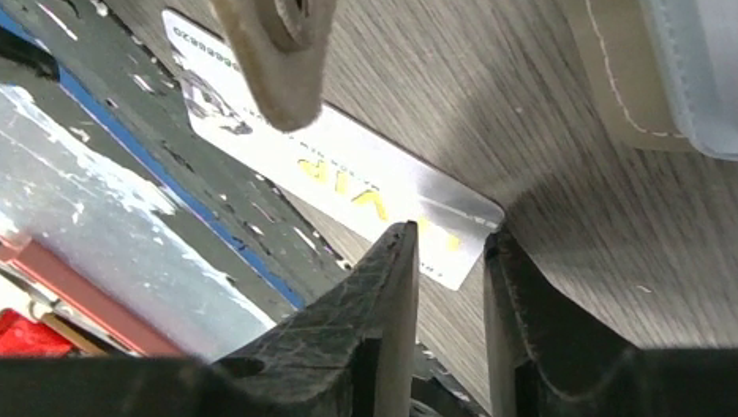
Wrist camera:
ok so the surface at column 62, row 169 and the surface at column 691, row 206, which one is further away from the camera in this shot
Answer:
the surface at column 62, row 169
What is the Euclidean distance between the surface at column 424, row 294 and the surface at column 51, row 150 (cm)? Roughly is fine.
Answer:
19 cm
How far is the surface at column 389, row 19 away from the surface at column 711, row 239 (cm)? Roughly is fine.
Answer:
6 cm
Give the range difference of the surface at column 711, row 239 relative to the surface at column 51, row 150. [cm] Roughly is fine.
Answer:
-20 cm
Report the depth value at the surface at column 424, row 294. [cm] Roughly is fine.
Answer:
20 cm
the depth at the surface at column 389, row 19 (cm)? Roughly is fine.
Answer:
11 cm
